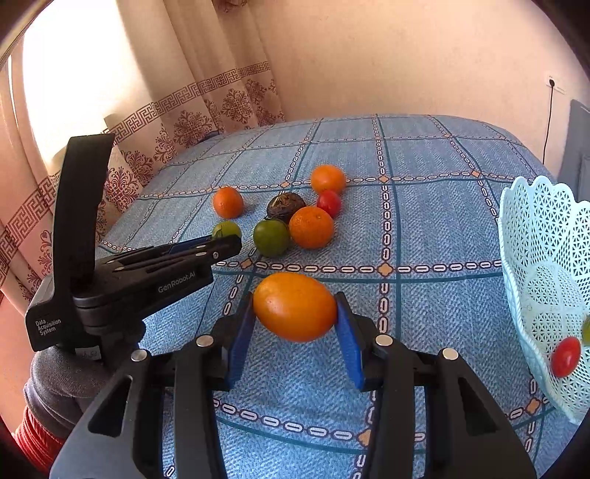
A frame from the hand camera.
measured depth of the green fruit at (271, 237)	0.20 meters
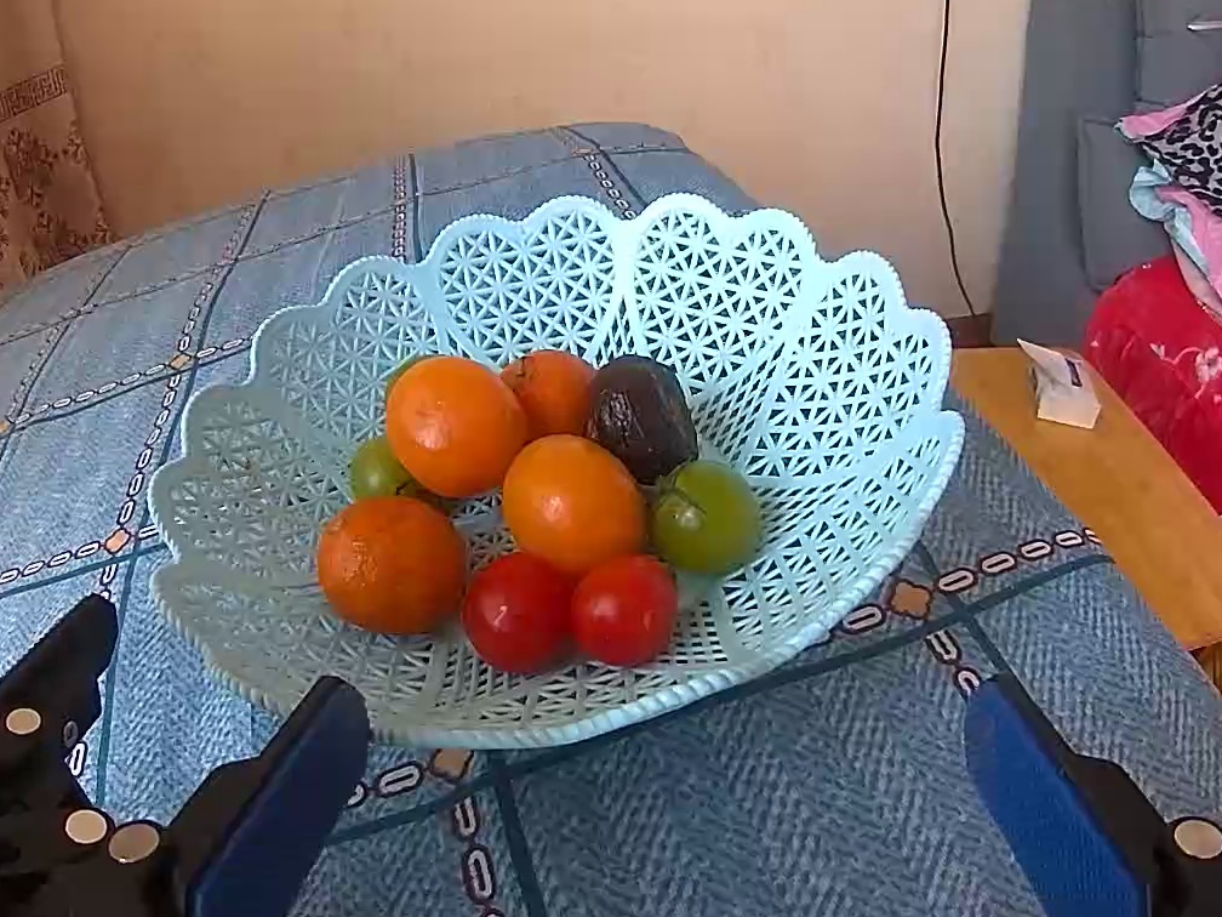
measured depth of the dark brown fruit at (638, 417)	0.20 meters
